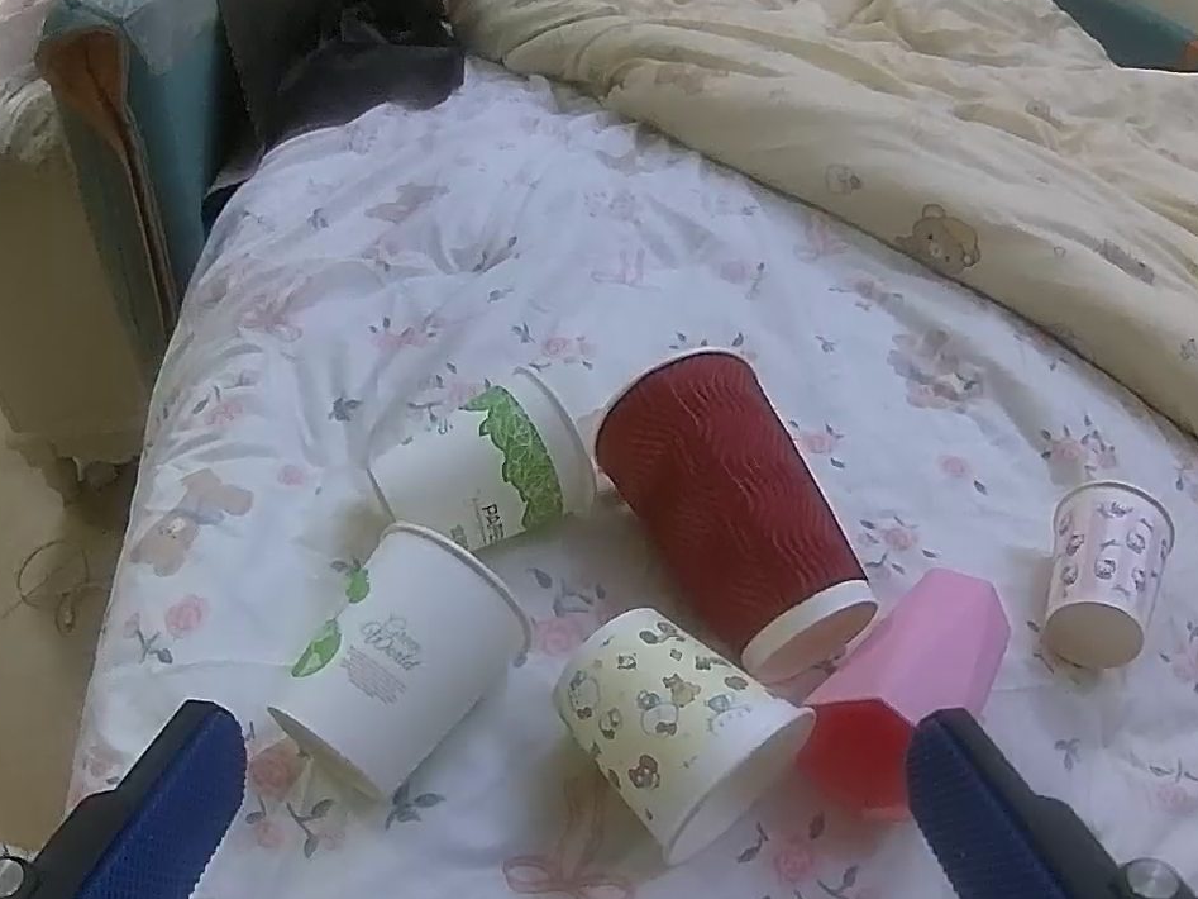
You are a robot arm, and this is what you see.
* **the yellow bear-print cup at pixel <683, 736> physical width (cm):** 5.6
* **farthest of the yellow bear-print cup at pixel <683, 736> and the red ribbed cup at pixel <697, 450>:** red ribbed cup
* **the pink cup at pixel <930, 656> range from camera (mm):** 257
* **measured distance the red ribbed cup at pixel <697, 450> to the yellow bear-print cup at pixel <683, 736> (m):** 0.125
